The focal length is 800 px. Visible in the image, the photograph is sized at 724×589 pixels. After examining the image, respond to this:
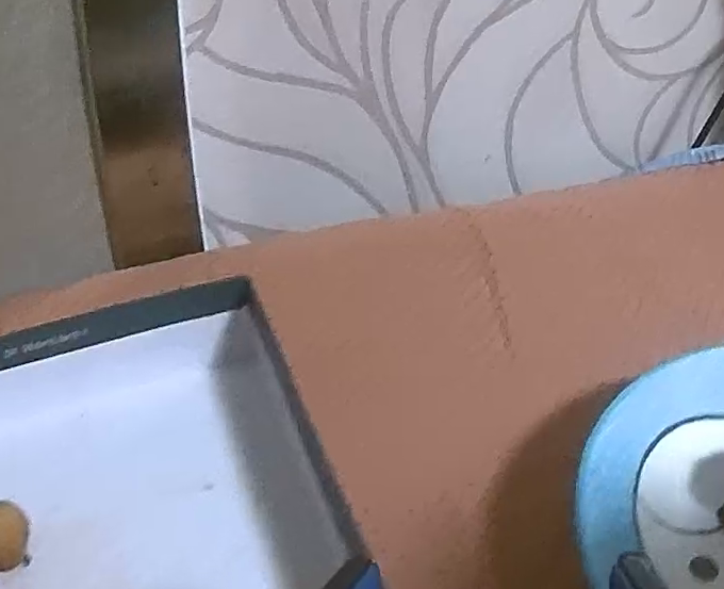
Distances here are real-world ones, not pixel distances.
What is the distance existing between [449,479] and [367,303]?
0.12 metres

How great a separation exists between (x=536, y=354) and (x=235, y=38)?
0.28 meters

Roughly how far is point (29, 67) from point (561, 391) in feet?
1.07

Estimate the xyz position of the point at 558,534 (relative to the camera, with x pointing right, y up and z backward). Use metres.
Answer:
(0.068, -0.084, -0.264)

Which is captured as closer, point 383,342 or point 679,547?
point 679,547

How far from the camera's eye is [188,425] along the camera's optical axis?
315 millimetres

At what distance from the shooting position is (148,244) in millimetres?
472

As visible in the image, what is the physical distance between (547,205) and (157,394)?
0.26 meters

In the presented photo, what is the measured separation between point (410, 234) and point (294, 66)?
0.493 feet

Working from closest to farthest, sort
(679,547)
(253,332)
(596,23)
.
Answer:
(679,547), (253,332), (596,23)

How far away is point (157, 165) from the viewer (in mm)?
447

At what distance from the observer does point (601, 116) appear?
58.5 cm

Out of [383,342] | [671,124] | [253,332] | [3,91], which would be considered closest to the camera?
[253,332]

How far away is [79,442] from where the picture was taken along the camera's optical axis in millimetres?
309

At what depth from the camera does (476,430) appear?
31.0cm

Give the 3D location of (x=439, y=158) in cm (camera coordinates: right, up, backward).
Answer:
(5.4, 9.9, -57.1)

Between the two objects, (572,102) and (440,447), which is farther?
(572,102)

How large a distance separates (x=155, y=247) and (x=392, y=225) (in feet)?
0.47

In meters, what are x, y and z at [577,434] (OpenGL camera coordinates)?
(0.085, -0.055, -0.306)

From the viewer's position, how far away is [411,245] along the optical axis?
1.411ft

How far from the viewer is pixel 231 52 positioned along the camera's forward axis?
1.600 feet

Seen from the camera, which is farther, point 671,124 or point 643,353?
point 671,124

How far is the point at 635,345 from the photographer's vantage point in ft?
1.16
